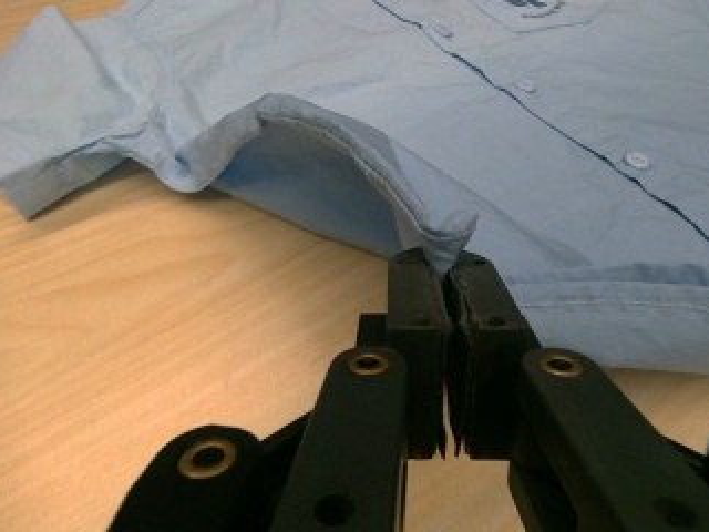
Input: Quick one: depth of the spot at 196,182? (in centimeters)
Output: 21.2 centimeters or so.
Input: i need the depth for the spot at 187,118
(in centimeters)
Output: Roughly 25.3 centimeters from the viewpoint.
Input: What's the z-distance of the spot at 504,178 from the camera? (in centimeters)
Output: The camera is 21.6 centimeters from the spot at 504,178.
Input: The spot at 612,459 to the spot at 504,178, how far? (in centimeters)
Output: About 18.0 centimeters.
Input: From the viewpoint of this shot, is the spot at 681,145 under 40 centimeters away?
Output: Yes.
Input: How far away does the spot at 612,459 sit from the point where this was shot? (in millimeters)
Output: The spot at 612,459 sits about 52 millimeters away.
